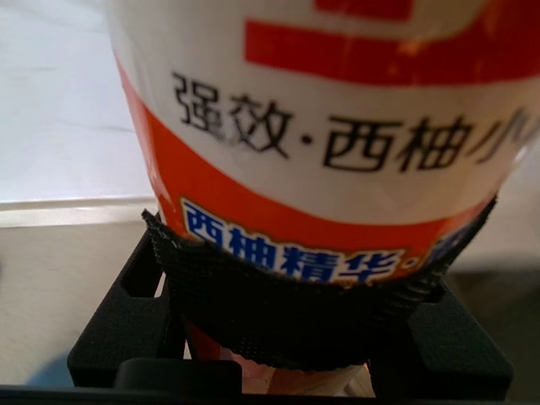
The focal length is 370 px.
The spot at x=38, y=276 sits 47 centimetres from the camera.
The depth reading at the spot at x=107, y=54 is 33 centimetres.
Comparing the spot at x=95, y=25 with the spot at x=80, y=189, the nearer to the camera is the spot at x=95, y=25.
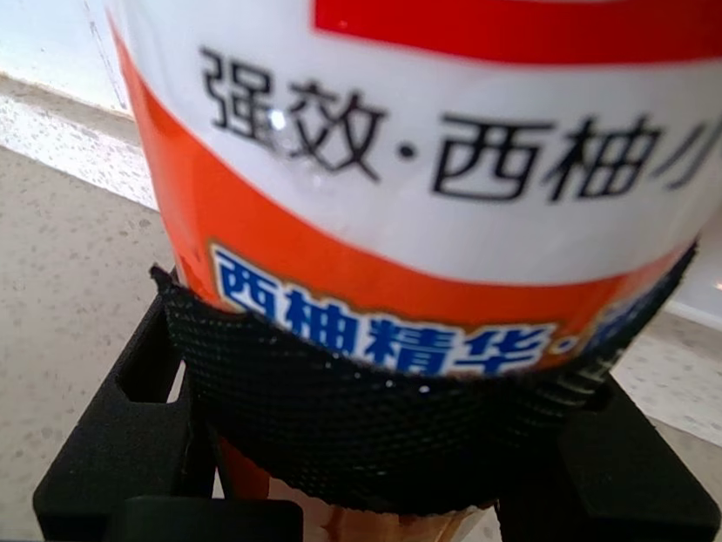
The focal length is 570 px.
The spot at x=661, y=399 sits 22 centimetres from the camera.
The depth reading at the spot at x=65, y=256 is 26 centimetres.
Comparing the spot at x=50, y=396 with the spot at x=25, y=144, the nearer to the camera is the spot at x=50, y=396.
